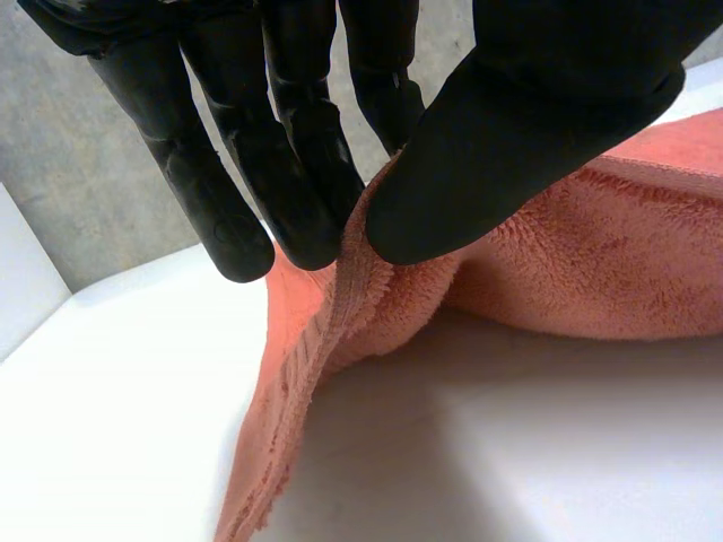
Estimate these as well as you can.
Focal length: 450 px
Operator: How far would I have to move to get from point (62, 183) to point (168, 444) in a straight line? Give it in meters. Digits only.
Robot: 0.517
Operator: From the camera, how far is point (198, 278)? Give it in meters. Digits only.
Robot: 0.518
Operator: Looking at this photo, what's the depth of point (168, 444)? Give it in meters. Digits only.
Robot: 0.254
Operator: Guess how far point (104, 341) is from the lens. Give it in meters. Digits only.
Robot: 0.425
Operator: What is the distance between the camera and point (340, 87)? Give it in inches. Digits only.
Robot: 25.6
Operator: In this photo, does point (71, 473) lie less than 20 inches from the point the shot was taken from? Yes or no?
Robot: Yes.
